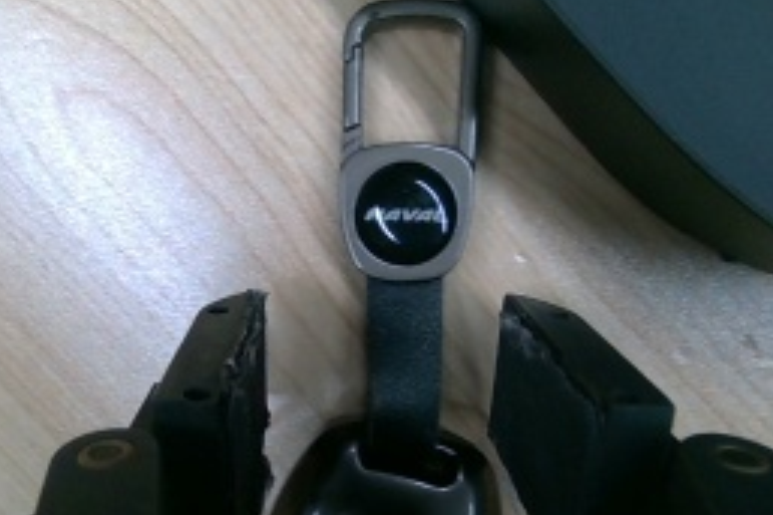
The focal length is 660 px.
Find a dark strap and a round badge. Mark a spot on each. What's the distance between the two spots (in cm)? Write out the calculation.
Dark strap: pixel (404, 302), depth ≈ 8.8 cm
Round badge: pixel (404, 215), depth ≈ 8.6 cm
Offset in the image plane ≈ 1.1 cm
Depth offset = 8.8 - 8.6 = 0.2 cm
Distance = √(offset in the image plane² + depth offset²) = √(1.1² + 0.2²) = 1.1 cm
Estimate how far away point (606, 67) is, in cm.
7.4
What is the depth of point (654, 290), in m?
0.108
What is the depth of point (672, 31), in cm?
9.8
